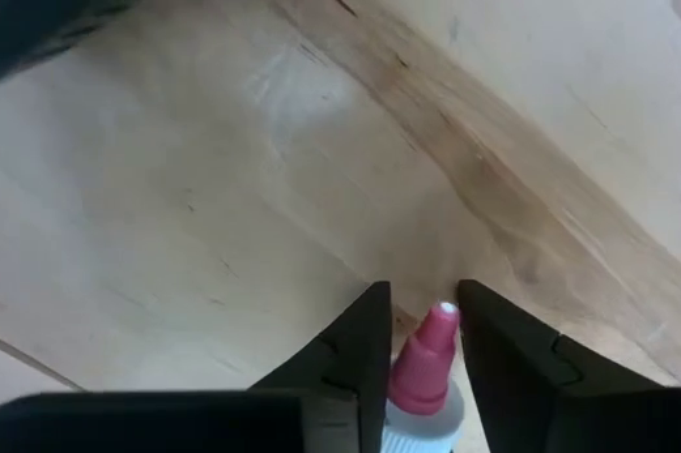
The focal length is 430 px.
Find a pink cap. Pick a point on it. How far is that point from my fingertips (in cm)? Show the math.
Where the fingertips would meet: at (436, 306), depth: about 10.9 cm
Pink cap: at (417, 387), depth: about 9.9 cm
Ahead = object depth - fingertip depth = 9.9 - 10.9 = -1.0 cm
Right of the fingertips: about -0.5 cm
Down from the fingertips: about 1.7 cm
Distance = sqrt(ahead^2 + right^2 + down^2) = sqrt((-1.0)^2 + (-0.5)^2 + 1.7^2) = 2.0 cm
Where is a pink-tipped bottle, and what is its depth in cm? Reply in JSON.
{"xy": [424, 411], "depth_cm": 9.9}
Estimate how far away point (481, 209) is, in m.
0.104
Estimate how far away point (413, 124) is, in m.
0.095
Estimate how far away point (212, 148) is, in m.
0.097
